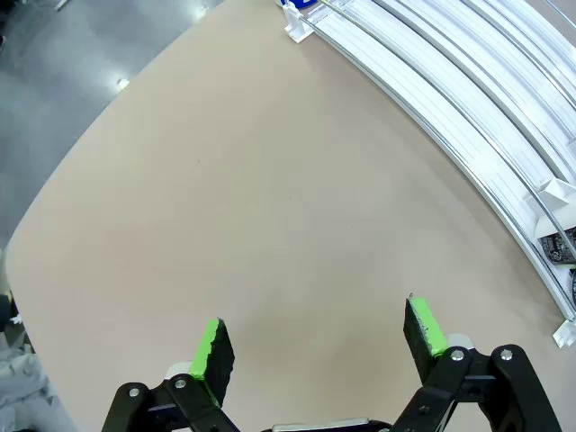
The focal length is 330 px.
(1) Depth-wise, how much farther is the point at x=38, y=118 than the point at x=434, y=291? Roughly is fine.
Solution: 1336 millimetres
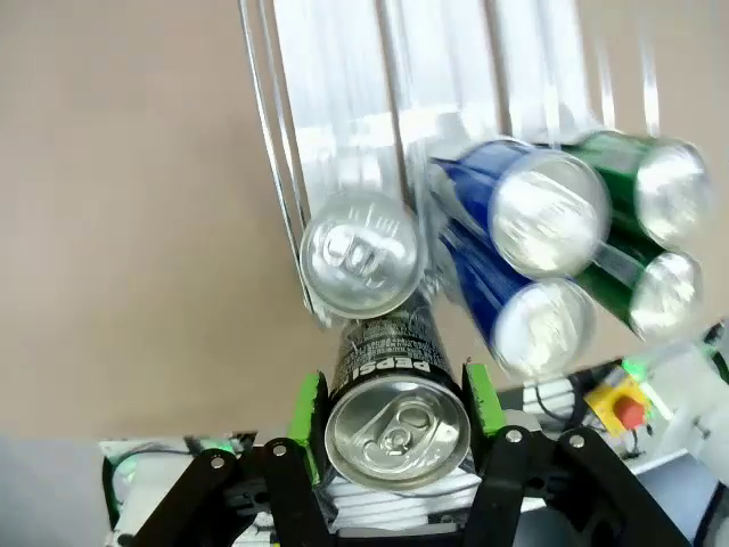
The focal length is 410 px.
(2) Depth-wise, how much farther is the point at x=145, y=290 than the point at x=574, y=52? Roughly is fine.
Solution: 56 millimetres
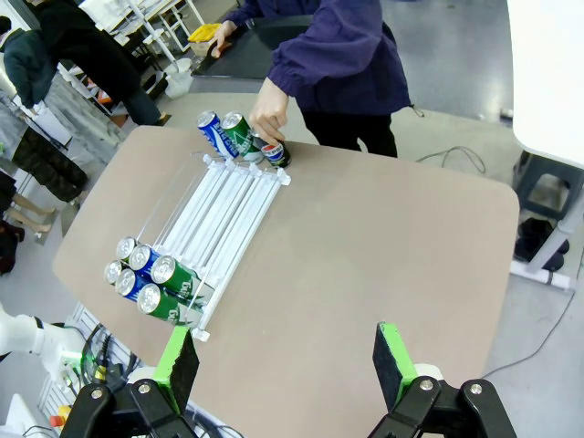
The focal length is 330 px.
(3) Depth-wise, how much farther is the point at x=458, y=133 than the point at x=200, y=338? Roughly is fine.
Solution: 1059 millimetres
